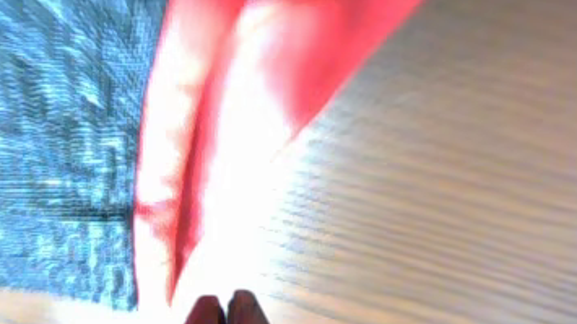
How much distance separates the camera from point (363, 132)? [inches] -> 5.0 inches
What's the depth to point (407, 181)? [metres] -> 0.136 metres
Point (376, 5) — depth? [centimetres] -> 10.1 centimetres
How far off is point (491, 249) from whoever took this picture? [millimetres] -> 153 millimetres
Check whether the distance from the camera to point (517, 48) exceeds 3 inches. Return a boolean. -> true
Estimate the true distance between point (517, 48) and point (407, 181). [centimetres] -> 4.2 centimetres
